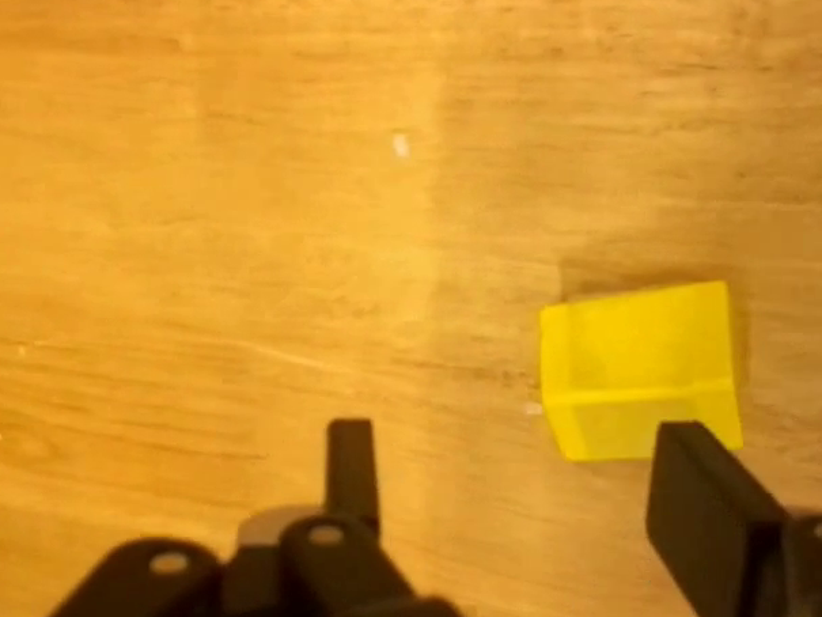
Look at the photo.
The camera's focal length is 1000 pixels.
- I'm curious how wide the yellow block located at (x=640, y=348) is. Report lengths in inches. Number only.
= 1.8
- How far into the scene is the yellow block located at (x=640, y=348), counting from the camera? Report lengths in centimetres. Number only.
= 22.5
